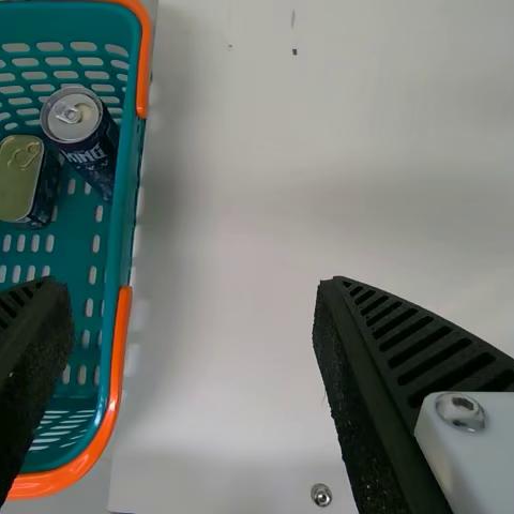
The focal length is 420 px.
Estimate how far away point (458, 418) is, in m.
0.07
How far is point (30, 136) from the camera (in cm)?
47.0
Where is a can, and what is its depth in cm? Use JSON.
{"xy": [82, 129], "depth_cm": 35.0}
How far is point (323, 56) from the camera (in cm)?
36.9
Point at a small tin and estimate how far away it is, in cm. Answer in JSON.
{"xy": [25, 176], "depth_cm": 45.7}
